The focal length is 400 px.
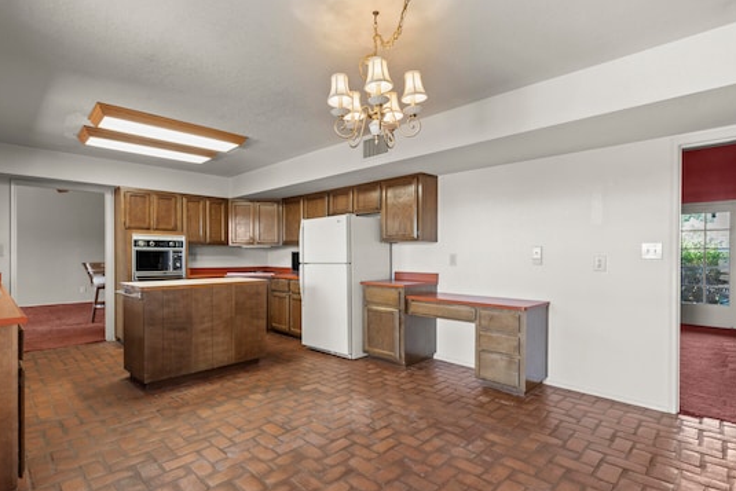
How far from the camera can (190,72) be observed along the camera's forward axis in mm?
2627

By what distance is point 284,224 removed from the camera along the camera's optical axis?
6.02m

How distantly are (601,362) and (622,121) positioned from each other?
1906 mm

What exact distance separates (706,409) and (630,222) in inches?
59.4

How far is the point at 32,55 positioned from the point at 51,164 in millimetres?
2575

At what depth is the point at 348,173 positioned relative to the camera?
4304mm

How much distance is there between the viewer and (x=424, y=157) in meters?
3.58

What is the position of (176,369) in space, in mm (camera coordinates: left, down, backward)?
(1702, 1104, -3444)

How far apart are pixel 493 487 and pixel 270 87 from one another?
9.38ft

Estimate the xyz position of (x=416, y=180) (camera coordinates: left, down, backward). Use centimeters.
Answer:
(-51, -68, -426)

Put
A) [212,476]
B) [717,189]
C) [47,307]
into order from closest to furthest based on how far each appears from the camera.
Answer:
[212,476]
[717,189]
[47,307]

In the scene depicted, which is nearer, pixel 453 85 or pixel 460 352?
pixel 453 85

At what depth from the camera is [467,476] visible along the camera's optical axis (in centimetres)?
205

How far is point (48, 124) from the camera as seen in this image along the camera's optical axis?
3556mm

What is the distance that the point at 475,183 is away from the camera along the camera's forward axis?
413 cm

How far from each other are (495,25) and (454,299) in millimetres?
2351

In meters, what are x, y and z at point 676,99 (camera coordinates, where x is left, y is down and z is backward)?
(-1.73, -0.82, -2.31)

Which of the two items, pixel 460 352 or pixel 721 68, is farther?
pixel 460 352

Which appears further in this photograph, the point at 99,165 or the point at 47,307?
the point at 47,307

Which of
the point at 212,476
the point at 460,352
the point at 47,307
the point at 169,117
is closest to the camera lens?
the point at 212,476

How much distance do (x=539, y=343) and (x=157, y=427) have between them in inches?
121

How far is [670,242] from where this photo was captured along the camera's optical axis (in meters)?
3.00

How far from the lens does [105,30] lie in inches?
84.0
